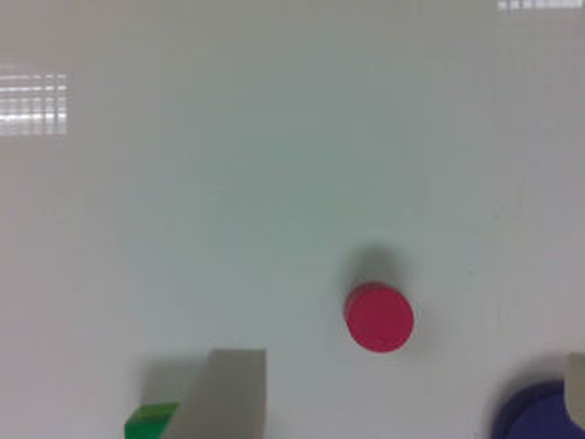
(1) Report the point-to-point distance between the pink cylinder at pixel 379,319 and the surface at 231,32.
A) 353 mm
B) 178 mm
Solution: B) 178 mm
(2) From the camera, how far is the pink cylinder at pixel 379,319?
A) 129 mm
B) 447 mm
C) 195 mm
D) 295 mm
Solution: D) 295 mm
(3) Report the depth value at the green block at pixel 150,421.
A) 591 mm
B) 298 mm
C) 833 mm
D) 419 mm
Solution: B) 298 mm
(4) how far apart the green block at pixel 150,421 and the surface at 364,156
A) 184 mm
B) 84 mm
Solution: A) 184 mm
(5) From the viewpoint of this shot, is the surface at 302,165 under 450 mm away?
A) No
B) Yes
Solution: B) Yes
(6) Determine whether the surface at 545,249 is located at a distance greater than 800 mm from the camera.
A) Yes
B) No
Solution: B) No
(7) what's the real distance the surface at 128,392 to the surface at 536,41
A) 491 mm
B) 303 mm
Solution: B) 303 mm
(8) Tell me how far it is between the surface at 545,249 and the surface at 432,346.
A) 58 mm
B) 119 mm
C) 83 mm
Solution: C) 83 mm
